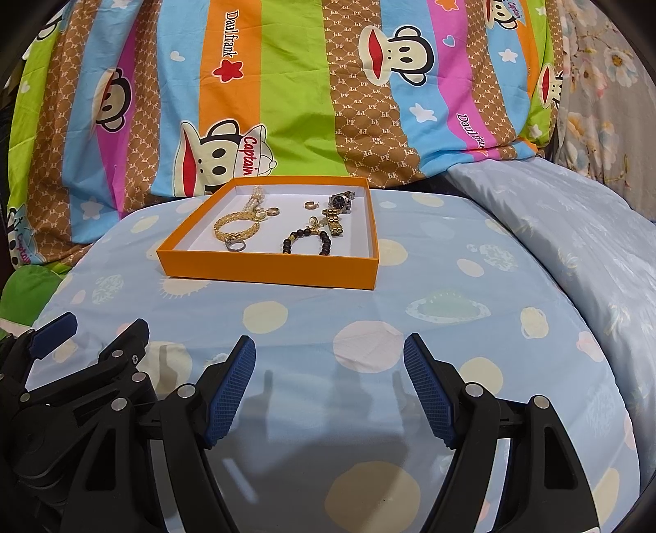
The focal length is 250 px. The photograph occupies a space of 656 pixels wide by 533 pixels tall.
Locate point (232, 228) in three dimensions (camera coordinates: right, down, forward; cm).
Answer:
(-11.9, -5.7, 29.2)

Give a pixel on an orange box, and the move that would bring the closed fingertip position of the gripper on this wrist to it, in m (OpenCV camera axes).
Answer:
[266,272], offset (-0.053, -0.039, 0.079)

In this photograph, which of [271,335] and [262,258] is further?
[262,258]

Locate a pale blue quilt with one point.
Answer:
[574,228]

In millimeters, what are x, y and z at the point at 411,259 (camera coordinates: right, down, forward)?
(81, -16, 242)

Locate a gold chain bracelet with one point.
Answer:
[236, 227]

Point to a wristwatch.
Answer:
(340, 202)

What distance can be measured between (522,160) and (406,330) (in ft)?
2.347

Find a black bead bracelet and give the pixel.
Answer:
(308,242)

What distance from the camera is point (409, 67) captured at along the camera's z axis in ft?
1.410

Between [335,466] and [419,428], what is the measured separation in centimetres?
5.2

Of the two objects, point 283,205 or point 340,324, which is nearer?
point 340,324

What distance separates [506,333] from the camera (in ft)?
0.546

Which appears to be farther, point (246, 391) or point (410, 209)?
point (410, 209)

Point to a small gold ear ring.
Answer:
(310, 205)

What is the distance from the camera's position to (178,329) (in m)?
0.176

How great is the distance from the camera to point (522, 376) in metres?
0.135

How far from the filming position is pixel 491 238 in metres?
0.275

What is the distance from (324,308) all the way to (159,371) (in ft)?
0.451

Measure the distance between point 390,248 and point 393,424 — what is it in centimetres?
17.7

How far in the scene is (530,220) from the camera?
0.254 meters

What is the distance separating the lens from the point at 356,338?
0.173 metres

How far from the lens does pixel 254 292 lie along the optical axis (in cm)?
20.7
